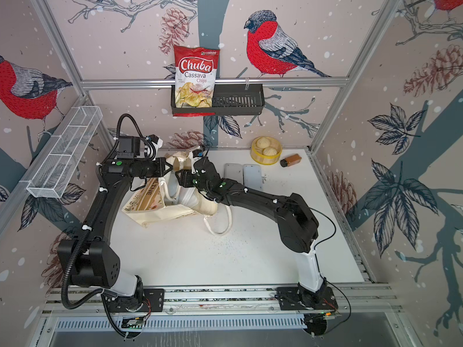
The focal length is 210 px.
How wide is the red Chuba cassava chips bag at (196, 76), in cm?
17.2
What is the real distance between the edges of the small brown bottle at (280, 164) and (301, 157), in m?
0.129
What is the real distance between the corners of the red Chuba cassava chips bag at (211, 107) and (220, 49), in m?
0.228
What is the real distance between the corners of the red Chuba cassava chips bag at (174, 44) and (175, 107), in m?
0.240
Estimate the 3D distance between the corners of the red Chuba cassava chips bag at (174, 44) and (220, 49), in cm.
18.4
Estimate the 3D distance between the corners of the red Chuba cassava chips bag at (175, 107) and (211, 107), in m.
0.157
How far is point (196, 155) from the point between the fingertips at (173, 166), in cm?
10.1
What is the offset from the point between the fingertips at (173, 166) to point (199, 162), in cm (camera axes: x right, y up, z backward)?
10.0, 1.4, 7.5
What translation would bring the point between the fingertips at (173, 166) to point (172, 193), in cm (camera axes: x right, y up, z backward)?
-1.4, -11.1, -8.6
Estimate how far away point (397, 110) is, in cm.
71.5
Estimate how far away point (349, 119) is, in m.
0.983
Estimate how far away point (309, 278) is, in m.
0.610
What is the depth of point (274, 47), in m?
0.872
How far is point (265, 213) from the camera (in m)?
0.571
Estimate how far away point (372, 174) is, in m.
0.825
